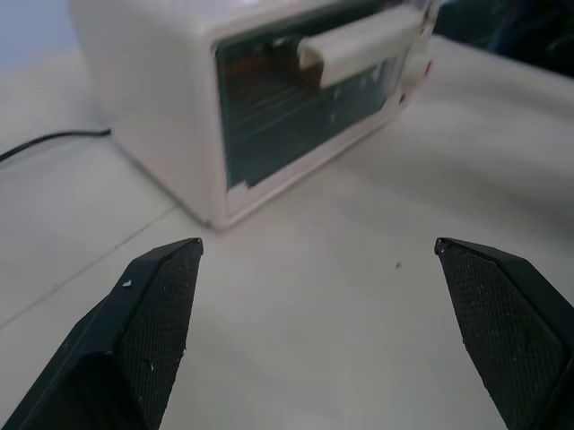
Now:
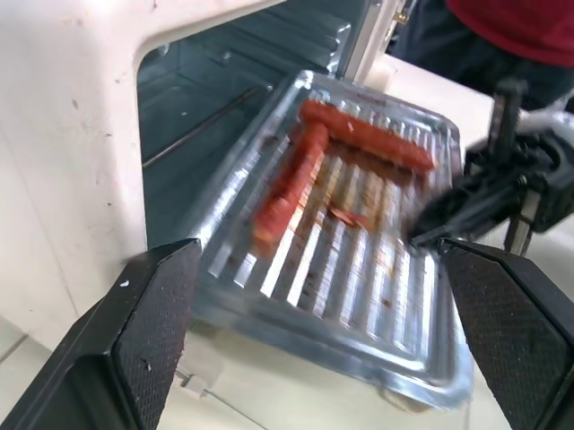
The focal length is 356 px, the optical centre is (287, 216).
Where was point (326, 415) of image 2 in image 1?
[326, 275]
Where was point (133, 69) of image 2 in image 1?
[214, 46]
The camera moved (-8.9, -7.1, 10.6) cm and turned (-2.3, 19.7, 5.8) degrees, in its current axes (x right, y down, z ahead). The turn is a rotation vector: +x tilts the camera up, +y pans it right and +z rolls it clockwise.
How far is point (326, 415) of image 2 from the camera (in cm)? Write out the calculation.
Match in image 1: (326, 275)
Lens distortion: small
Without the rotation = (326, 275) rotated by (2.3, -19.7, -5.8) degrees = (207, 263)
Disparity in y = 263 − 415 = -152 px
Pixels from centre = 263 − 216 = 47 px
Depth = (focal length × move down − pixels from centre × move ahead) ÷ disparity = (356 × (-7.1) − 47 × 10.6) ÷ (-152) = (-2527.6 − 498.2) ÷ (-152) = -3025.8 ÷ (-152) = 19.9 cm
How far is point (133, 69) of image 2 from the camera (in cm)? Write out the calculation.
Match in image 1: (214, 46)
Lens distortion: small
Without the rotation = (214, 46) rotated by (2.3, -19.7, -5.8) degrees = (45, 16)
Disparity in x = 45 − 133 = -88 px
Pixels from centre = 45 − 287 = -242 px
Depth = (focal length × move right − pixels from centre × move ahead) ÷ disparity = (356 × (-8.9) − (-242) × 10.6) ÷ (-88) = (-3168.4 − (-2565.2)) ÷ (-88) = -603.2 ÷ (-88) = 6.9 cm
